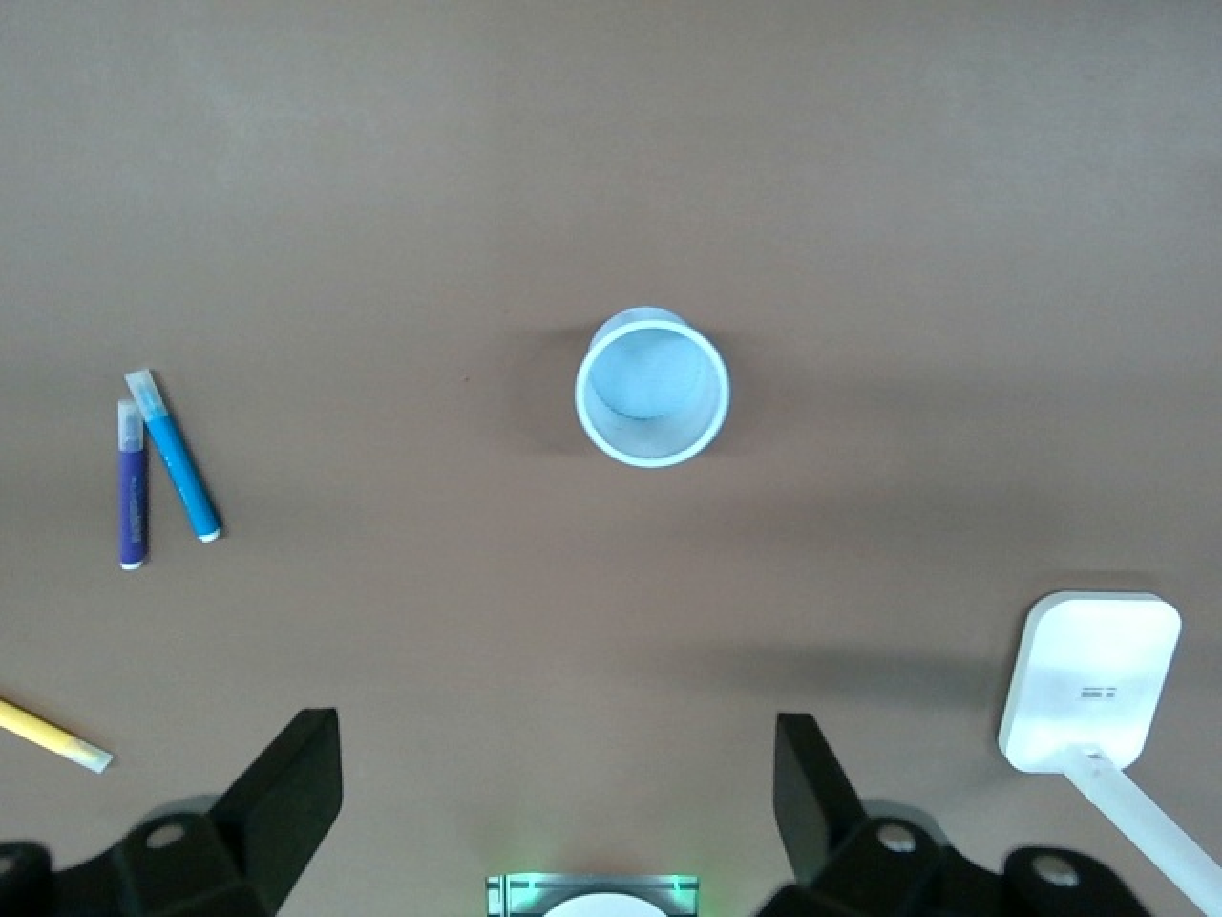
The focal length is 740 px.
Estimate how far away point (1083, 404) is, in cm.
53.6
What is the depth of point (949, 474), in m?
0.553
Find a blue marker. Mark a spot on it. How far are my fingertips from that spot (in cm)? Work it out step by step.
Where the fingertips would meet: pixel (567, 730), depth ≈ 16.4 cm
Blue marker: pixel (163, 430), depth ≈ 52.1 cm
Forward = object depth − fingertip depth = 52.1 − 16.4 = 35.7 cm
Right of the fingertips ≈ -31.1 cm
Down from the fingertips ≈ -8.2 cm
Total distance = √(forward² + right² + down²) = √(35.7² + (-31.1)² + (-8.2)²) = 48.1 cm
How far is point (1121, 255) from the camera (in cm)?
50.3
